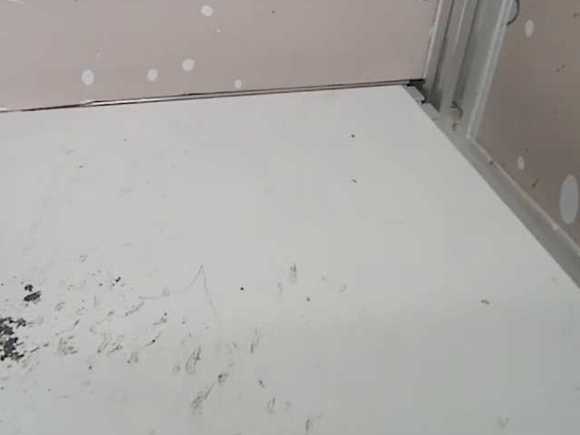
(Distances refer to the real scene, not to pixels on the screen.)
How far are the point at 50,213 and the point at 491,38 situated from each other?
0.349 metres

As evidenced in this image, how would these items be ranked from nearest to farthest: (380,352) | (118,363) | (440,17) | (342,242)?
(118,363) < (380,352) < (342,242) < (440,17)

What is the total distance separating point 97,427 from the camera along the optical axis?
22.9cm

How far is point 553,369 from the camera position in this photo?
279 mm

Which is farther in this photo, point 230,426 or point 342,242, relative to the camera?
point 342,242

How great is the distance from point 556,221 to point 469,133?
0.112 metres

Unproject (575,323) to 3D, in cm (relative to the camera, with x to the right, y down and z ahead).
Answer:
(12.9, 4.7, 30.2)

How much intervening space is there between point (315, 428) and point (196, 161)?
0.643 feet

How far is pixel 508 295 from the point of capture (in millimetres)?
313

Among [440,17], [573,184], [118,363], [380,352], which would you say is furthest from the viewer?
[440,17]

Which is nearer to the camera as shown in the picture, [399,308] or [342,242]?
[399,308]

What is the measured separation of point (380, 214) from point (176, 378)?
157 mm

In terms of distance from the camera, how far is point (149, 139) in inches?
15.74

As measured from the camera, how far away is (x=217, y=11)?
0.464m

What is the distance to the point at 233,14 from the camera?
1.541 ft

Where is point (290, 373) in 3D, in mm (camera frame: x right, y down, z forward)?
(-2, 63, 261)

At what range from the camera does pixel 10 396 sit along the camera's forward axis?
0.234m

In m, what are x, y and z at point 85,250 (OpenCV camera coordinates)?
(-0.109, 0.017, 0.308)

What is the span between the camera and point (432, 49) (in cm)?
51.9

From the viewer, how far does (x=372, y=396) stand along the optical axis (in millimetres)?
256

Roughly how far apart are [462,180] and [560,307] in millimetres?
105

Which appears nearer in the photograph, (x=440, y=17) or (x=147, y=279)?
(x=147, y=279)

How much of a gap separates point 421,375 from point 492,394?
0.094 ft
